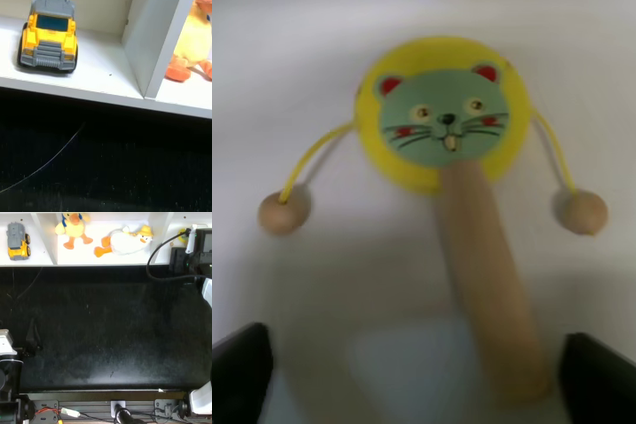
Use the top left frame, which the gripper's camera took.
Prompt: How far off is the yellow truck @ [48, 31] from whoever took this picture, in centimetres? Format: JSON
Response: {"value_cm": 30.6}

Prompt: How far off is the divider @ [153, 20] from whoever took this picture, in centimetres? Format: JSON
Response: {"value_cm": 33.5}

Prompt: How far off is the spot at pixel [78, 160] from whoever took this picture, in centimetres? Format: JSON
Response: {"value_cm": 33.7}

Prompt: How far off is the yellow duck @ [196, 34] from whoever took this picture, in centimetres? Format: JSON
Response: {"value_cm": 39.2}

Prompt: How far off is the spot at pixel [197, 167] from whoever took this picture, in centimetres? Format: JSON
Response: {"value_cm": 38.7}

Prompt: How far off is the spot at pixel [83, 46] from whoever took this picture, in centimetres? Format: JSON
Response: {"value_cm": 41.3}

